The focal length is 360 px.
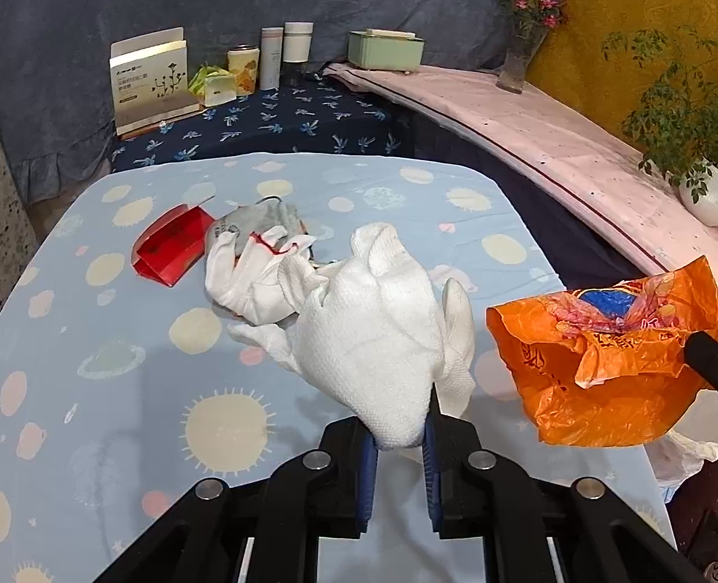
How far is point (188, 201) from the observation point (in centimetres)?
40.4

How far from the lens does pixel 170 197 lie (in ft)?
1.357

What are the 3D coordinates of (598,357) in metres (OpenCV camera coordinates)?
(0.095, 0.026, 0.117)

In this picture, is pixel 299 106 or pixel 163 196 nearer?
pixel 163 196

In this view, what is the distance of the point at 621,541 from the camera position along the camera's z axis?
1.60 inches

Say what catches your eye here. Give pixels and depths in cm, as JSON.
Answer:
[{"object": "green box", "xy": [387, 49], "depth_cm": 80.9}, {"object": "grey mask", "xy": [259, 216], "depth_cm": 34.1}, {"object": "red paper packet", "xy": [170, 251], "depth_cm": 31.3}, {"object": "blue patterned table", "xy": [109, 387], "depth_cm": 22.8}, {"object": "card box", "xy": [150, 78], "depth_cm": 66.6}, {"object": "low dark-blue shelf", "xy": [271, 118], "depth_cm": 70.7}]

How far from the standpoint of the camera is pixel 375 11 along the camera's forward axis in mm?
843

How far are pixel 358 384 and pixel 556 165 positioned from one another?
567 millimetres

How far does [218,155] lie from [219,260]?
1.382ft

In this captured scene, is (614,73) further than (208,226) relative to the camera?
Yes

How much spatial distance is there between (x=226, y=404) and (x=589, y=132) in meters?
1.086

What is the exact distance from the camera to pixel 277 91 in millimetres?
868

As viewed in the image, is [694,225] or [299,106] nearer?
[694,225]

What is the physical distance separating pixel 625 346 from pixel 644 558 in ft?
0.371

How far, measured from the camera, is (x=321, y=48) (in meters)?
0.888

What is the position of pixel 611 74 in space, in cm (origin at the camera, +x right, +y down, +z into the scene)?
(77.8, -71.1, 76.3)

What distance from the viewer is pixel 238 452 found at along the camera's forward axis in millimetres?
211

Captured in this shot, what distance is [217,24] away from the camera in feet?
2.279
